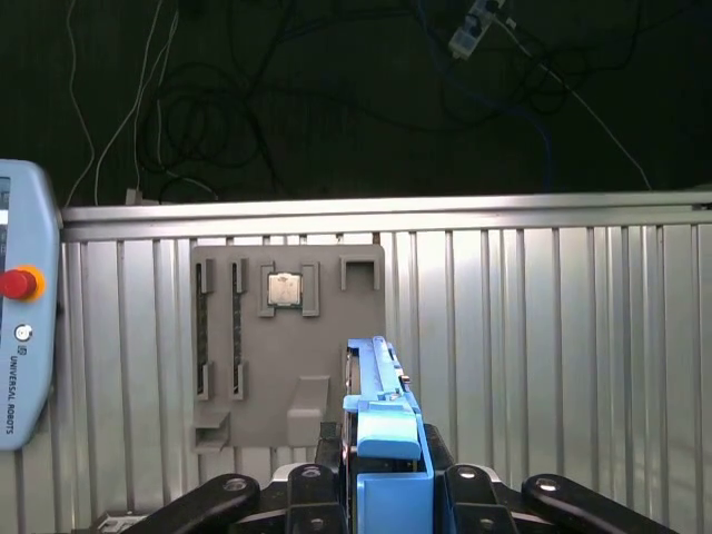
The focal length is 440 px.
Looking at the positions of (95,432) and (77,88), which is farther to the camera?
(77,88)

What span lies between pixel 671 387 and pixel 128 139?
142.6cm

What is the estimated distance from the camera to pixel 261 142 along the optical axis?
1.311 meters

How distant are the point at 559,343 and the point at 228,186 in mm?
1078

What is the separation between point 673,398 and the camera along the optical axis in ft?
1.616

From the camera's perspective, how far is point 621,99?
1325 mm

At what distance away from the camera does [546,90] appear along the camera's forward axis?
131.9cm

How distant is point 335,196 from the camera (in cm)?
131.7

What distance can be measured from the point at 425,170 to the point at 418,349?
0.933m

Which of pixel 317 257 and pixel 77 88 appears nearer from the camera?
pixel 317 257

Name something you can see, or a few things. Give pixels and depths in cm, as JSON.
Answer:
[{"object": "disk", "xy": [383, 427], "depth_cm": 12.3}, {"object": "pale control pendant", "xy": [23, 366], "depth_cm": 44.0}, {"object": "grey moulded parts tray", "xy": [333, 335], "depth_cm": 47.4}]

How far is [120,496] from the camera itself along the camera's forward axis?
1.579 ft

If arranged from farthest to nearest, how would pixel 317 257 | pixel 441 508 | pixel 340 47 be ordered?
1. pixel 340 47
2. pixel 317 257
3. pixel 441 508

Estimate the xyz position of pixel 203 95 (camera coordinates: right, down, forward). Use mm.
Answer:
(-458, -532, 1307)

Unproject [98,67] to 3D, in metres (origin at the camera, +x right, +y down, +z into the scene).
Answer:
(-0.775, -0.618, 1.308)

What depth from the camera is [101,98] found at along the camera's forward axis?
4.293 ft

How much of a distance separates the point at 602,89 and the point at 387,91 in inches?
25.77

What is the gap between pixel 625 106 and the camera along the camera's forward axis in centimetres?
132.6
